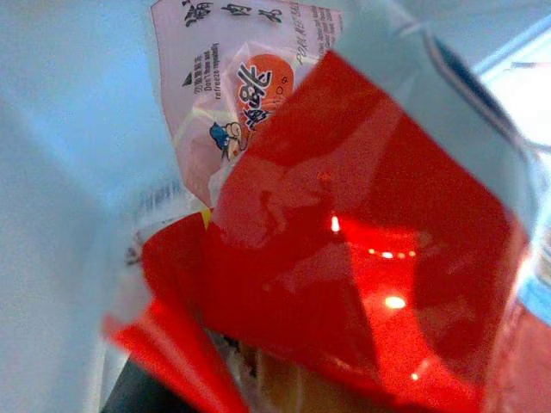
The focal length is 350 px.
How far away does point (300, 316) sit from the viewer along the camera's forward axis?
0.235 ft

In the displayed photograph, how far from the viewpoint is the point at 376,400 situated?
2.77 inches

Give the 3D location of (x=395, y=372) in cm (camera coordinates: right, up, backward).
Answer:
(2.4, -3.4, -7.1)

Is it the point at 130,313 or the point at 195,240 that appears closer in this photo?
the point at 130,313

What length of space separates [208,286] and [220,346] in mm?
12

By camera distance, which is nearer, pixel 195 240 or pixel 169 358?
pixel 169 358

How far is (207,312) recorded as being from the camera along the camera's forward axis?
0.234ft

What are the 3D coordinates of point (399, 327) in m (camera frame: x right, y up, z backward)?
(0.026, -0.026, -0.075)

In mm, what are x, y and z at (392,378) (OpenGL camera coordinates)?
(23, -35, -70)

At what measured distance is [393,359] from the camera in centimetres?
7.1

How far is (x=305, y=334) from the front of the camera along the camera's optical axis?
0.071 metres

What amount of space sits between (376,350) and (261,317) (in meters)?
0.024

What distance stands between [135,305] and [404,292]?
5.8cm

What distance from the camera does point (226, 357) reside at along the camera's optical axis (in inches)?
2.68

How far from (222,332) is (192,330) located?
0.039 ft

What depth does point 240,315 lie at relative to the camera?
72 millimetres

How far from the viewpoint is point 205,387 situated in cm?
5.5

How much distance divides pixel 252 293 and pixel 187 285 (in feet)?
0.044

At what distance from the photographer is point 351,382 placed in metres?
0.069
